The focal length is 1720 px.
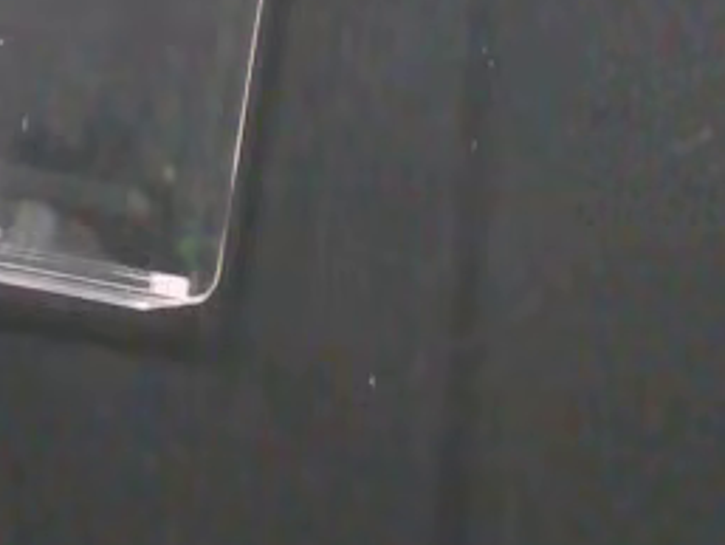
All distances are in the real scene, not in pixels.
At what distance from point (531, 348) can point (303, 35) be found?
0.077 metres

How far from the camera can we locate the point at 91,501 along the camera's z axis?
30.7cm

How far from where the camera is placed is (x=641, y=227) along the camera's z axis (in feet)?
1.144

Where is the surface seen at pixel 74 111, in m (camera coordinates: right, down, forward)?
(-0.055, -0.031, 0.328)

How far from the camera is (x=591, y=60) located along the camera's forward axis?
14.09 inches

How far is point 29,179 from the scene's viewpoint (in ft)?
1.056

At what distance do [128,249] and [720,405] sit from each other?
11.8 centimetres

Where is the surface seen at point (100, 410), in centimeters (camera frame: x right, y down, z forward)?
(-4.8, 2.5, 31.2)

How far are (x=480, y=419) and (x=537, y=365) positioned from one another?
0.053ft

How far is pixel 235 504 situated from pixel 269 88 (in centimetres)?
8.3

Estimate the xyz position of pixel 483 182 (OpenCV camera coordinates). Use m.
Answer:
(0.024, -0.018, 0.344)

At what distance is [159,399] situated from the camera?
1.035ft

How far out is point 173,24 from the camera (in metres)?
0.339

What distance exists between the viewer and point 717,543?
33.2 cm

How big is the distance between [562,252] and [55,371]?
0.336 ft

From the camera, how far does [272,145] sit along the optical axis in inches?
13.24

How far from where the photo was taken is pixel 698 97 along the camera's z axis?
1.184 ft

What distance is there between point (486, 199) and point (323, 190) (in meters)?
0.033
